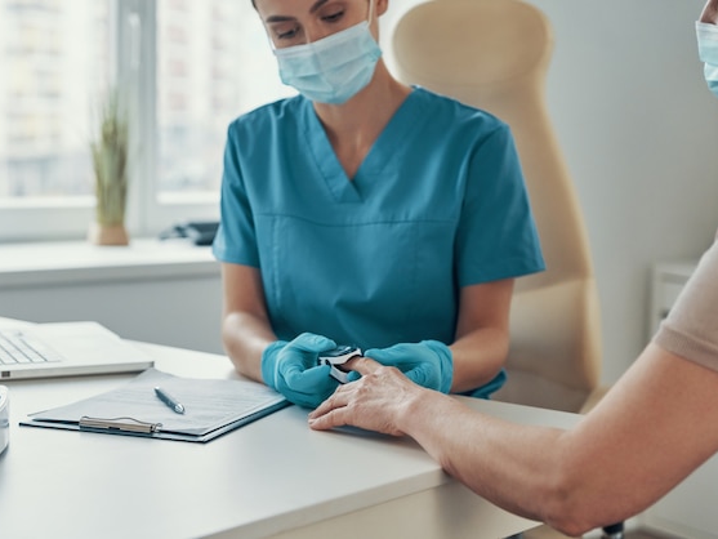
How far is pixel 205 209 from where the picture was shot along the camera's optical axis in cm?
288

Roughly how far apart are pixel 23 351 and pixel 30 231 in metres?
1.14

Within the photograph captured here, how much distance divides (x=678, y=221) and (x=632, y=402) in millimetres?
2342

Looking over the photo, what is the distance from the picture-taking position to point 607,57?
9.76 feet

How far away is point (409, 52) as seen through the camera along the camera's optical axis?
6.44 ft

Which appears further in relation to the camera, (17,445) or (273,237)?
(273,237)

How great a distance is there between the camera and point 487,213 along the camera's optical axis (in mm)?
1644

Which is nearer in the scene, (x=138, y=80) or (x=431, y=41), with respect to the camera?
(x=431, y=41)

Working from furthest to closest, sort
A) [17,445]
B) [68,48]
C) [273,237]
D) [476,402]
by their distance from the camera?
[68,48]
[273,237]
[476,402]
[17,445]

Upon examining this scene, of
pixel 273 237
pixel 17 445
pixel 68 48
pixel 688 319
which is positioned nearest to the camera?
pixel 688 319

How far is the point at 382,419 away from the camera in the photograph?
1.17m

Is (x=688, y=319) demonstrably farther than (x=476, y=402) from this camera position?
No

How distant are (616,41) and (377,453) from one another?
2.14 m

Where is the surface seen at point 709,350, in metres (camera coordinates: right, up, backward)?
(0.30, -0.07, -0.95)

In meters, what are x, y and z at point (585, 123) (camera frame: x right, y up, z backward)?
(0.62, 0.40, -2.97)

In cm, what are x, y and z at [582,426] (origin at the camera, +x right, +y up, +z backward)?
(21, -14, -101)

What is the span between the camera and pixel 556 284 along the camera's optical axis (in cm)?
191

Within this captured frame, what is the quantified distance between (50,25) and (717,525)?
2082mm

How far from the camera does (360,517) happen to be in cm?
102

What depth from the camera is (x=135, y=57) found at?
2711 mm

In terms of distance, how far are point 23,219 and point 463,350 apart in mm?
1435

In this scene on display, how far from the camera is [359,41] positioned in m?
1.69

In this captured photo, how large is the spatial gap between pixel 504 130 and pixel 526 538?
73cm
